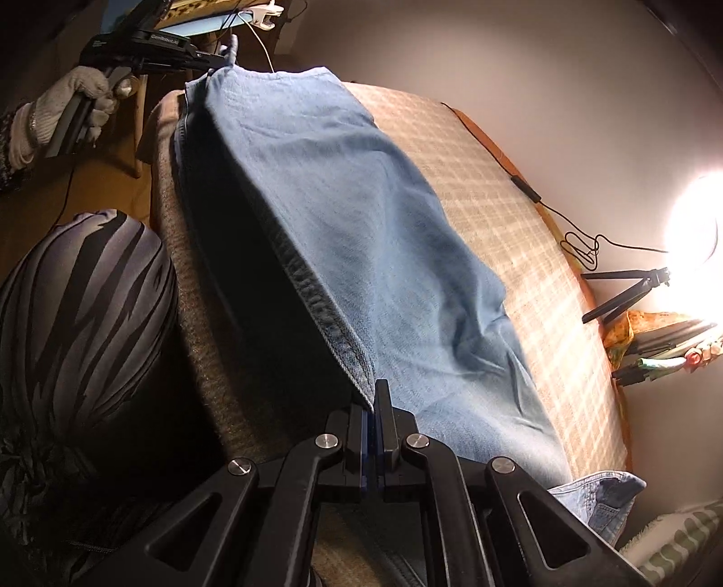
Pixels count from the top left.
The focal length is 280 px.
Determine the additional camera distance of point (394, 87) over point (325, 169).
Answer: 431 millimeters
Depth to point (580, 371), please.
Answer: 319 millimeters
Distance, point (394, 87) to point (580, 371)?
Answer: 905 millimeters
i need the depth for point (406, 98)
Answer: 414 millimeters
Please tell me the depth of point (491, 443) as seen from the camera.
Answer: 165 millimeters
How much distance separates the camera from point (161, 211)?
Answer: 175 millimeters
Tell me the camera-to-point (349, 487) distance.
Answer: 65 millimeters
